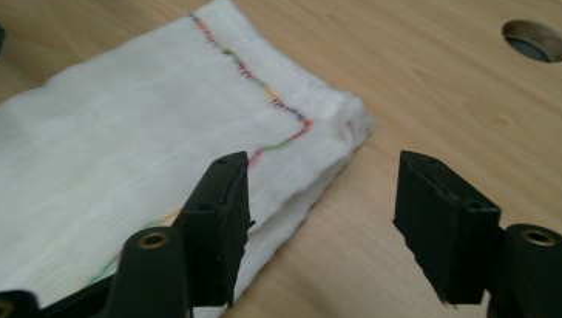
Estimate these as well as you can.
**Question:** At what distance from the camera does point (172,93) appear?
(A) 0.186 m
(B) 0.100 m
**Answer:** (A)

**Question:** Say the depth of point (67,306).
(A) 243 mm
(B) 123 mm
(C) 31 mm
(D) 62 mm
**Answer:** (D)

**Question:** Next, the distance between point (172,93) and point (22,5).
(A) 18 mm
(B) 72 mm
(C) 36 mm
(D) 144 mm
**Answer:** (D)

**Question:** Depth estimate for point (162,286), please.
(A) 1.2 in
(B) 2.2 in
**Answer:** (B)

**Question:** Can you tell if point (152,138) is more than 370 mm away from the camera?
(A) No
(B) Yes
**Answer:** (A)

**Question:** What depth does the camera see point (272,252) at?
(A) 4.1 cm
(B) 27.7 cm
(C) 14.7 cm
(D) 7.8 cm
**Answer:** (C)

